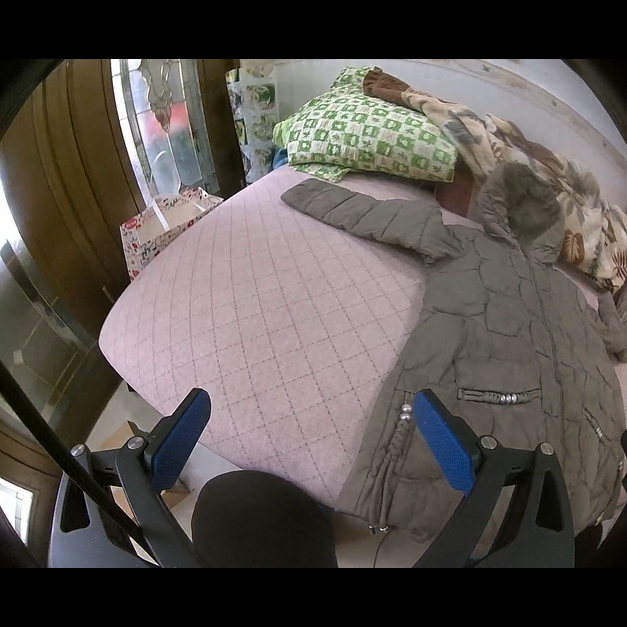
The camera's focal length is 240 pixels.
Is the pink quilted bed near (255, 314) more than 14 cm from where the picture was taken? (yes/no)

Yes

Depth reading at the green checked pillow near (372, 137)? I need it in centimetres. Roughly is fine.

47 cm

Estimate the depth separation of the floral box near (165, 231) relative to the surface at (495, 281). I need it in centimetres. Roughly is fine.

15 cm

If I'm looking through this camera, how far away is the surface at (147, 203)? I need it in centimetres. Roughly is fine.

61 cm

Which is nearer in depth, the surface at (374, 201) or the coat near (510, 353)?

The coat near (510, 353)

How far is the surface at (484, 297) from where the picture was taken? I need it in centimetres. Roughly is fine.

30 cm

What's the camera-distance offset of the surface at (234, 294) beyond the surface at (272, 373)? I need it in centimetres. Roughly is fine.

8 cm

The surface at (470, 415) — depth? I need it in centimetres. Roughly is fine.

20 cm

